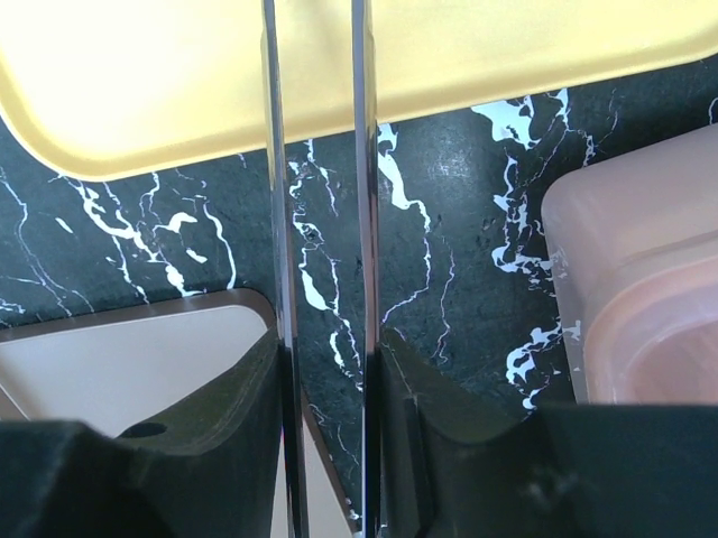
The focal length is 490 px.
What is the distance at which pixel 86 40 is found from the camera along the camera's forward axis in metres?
0.194

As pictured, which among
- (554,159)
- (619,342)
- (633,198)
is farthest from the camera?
(554,159)

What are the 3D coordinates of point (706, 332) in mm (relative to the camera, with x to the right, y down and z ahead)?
(80, 15, 115)

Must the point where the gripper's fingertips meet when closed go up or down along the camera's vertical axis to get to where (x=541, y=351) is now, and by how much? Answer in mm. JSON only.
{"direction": "down", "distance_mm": 26}

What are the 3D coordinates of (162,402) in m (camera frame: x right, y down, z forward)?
(-0.128, 0.087, 0.309)

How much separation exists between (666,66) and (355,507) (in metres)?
0.331

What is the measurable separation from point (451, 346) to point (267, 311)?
0.105 m

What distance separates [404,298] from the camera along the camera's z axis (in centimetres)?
26.1

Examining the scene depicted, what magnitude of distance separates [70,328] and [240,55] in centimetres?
18.0

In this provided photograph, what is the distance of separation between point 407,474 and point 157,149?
0.619 ft

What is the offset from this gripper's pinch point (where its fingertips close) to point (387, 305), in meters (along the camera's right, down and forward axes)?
(0.024, -0.001, 0.115)

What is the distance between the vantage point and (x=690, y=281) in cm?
11.8

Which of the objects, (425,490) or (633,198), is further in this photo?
(633,198)

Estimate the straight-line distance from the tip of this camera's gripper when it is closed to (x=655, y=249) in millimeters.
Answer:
96

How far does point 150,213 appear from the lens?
0.238m

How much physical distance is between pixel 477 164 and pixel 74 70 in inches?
7.04

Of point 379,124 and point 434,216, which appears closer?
point 379,124

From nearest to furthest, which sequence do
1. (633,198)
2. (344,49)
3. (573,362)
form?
1. (633,198)
2. (344,49)
3. (573,362)

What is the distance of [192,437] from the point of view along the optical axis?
69 mm

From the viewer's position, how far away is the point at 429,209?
0.766 ft

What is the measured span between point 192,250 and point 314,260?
64 mm

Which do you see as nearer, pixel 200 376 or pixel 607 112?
pixel 607 112

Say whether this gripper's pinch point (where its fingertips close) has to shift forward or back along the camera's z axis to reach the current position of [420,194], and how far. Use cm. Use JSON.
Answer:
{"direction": "forward", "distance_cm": 8.1}

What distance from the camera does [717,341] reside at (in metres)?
0.114

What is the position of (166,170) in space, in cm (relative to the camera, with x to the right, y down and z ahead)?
(-9.1, -4.6, 22.6)

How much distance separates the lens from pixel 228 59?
0.197m

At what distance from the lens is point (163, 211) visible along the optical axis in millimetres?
238
